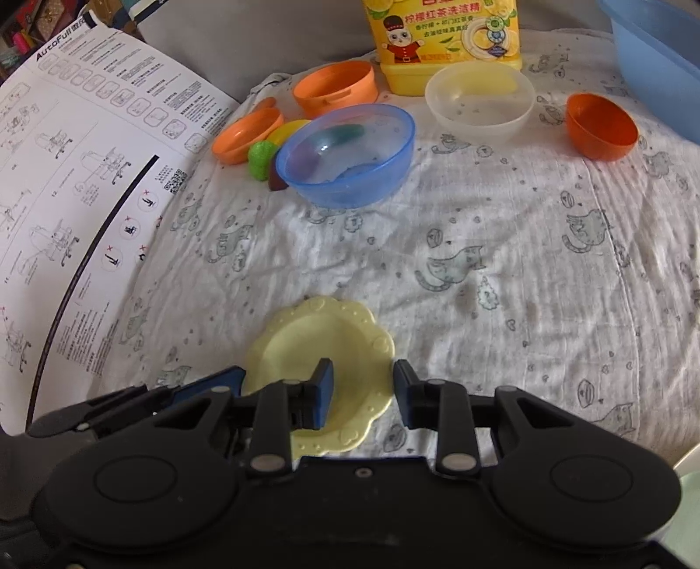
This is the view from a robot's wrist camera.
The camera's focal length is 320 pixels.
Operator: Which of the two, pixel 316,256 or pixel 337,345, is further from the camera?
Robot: That's pixel 316,256.
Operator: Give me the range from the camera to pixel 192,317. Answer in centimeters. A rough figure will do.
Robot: Its depth is about 24 centimeters.
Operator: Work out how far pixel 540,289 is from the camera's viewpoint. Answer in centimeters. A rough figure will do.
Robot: Somewhere near 17 centimeters.
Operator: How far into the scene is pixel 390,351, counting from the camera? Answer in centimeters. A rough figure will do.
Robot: That's 17 centimeters.
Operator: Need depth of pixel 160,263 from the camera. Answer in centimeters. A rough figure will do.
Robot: Pixel 160,263 sits about 30 centimeters away.
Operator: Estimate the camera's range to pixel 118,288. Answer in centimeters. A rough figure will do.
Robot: That's 32 centimeters.
